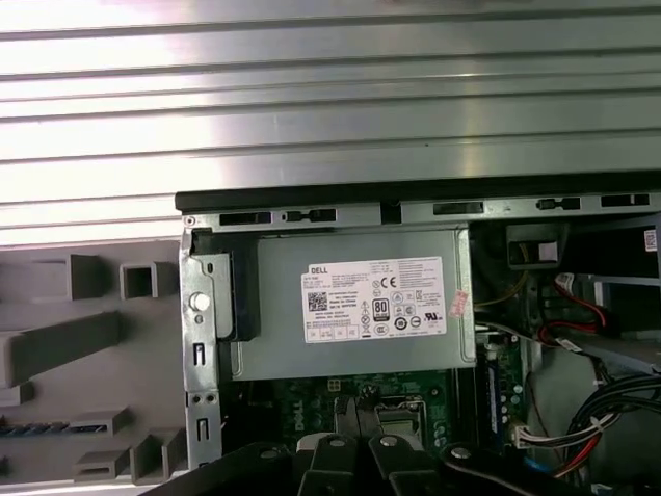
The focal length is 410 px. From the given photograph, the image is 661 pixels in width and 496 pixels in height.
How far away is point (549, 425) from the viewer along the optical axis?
1.236ft

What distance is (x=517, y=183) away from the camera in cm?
21.7

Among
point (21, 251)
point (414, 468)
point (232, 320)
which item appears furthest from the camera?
point (21, 251)

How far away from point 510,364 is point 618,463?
148 millimetres

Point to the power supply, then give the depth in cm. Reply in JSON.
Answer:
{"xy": [357, 311], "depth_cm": 22.3}

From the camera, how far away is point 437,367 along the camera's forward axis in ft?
0.73

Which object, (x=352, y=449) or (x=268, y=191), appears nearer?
(x=352, y=449)

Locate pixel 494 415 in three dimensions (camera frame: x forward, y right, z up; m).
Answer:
(0.341, 0.137, -0.141)

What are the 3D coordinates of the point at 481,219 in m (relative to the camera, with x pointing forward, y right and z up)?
(0.219, 0.081, 0.015)

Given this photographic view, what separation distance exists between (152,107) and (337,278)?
0.28 meters

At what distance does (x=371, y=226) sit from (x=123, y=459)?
1.025 feet

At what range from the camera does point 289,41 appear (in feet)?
1.27

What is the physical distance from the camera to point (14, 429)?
0.35 m

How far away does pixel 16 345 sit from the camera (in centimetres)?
23.6

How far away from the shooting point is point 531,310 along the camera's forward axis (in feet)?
1.21

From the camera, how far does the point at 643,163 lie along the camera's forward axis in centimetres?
39.0

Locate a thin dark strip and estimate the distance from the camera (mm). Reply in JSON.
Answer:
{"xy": [45, 426], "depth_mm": 353}

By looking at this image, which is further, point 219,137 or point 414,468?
point 219,137

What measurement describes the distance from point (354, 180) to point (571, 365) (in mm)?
267
